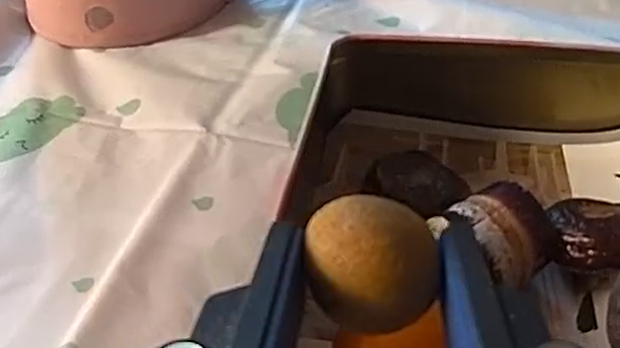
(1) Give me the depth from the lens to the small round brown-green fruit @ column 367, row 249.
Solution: 10.5 cm
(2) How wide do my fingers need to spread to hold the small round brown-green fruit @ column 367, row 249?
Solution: 2.3 cm
